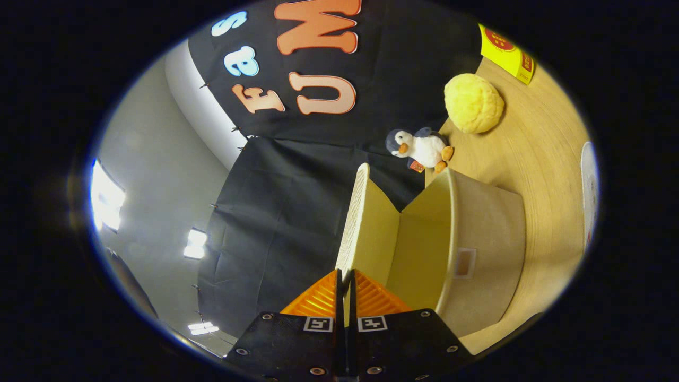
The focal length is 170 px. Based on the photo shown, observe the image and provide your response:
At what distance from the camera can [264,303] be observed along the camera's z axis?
82.2cm

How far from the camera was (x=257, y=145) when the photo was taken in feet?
3.966

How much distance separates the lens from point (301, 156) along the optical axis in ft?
3.695

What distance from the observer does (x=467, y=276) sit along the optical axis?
0.403 feet

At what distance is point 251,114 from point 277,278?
1201 millimetres

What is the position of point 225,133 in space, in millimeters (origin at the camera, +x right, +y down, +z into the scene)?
(-1222, -744, 1349)

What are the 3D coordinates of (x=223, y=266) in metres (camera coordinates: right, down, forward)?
(-0.839, 0.545, 0.893)

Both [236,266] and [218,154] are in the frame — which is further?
[218,154]

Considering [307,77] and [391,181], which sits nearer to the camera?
[307,77]

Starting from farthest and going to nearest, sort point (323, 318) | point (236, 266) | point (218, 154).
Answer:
point (218, 154) > point (236, 266) > point (323, 318)

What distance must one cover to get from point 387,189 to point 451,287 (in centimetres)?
93.8

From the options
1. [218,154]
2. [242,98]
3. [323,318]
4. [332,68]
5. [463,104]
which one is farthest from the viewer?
[218,154]

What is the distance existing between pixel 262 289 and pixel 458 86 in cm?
135.9

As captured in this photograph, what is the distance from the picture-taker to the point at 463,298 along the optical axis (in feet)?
0.370

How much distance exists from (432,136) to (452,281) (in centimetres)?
50.4

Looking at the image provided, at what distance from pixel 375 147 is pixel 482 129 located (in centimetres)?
75.0

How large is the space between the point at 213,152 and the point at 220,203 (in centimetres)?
143.4

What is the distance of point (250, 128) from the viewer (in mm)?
1094

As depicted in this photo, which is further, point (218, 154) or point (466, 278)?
point (218, 154)

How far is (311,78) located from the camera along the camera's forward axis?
56.6 centimetres

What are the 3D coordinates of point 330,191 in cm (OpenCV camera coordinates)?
(-8.7, -4.4, 103.8)

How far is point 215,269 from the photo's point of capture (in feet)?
2.893

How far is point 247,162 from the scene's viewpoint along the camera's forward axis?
116.2cm
